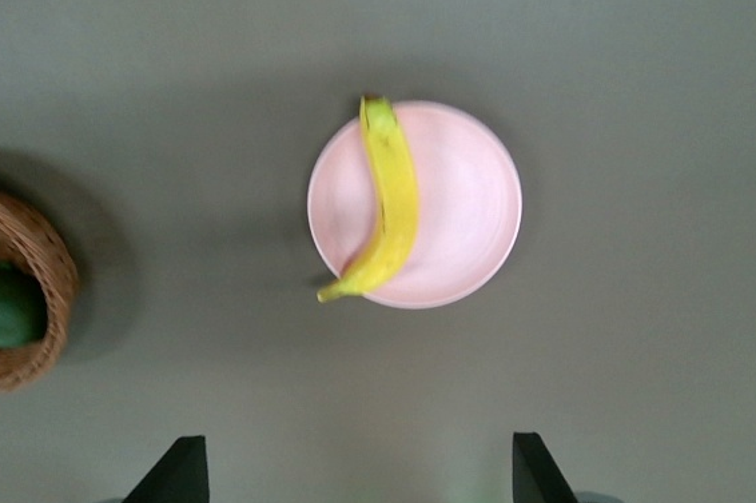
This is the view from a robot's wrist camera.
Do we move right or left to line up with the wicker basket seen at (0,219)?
Left.
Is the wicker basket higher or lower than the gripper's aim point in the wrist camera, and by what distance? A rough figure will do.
Up 58 millimeters.
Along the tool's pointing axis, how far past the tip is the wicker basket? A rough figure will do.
About 294 millimeters.
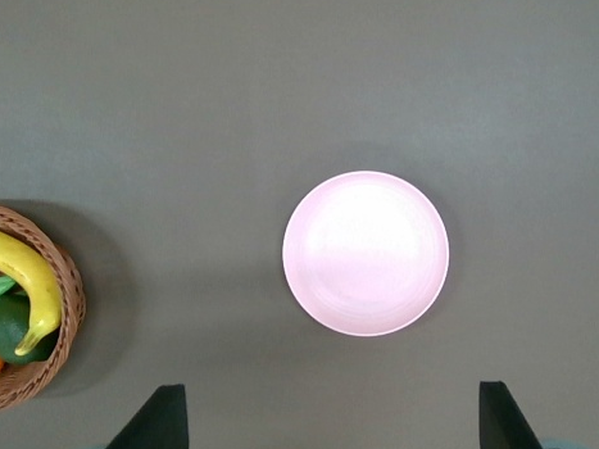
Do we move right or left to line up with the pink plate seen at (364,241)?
Right.
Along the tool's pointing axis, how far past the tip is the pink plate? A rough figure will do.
About 441 millimeters.
